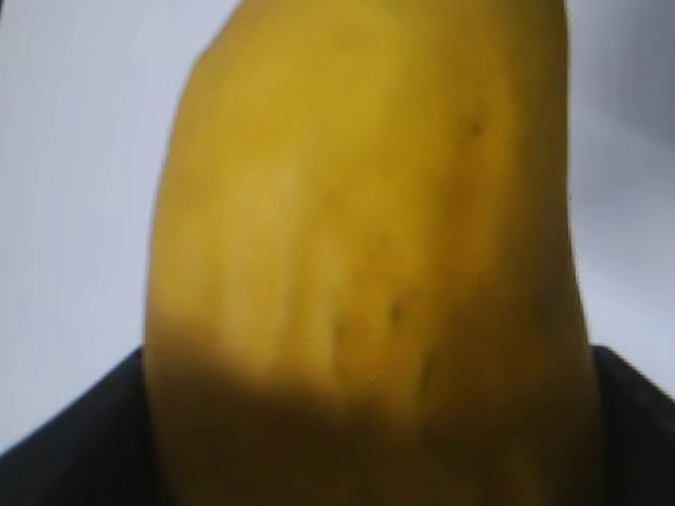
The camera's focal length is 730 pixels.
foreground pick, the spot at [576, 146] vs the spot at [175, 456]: the spot at [175, 456]
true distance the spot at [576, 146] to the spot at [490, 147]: 18.9cm
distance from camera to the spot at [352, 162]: 7.9cm
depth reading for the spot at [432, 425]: 8.1cm
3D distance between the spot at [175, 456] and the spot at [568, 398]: 4.8cm
